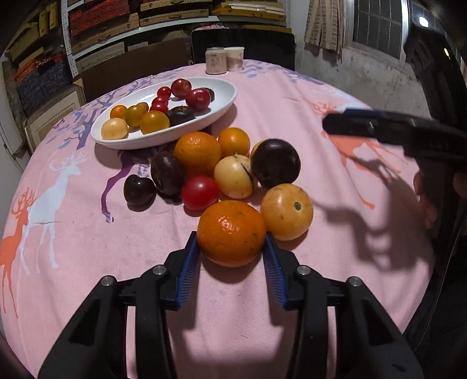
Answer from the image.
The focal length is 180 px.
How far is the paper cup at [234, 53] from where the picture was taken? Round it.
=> 44 centimetres.
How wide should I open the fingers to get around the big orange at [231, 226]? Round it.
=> 4 centimetres.
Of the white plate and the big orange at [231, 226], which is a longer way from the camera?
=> The white plate.
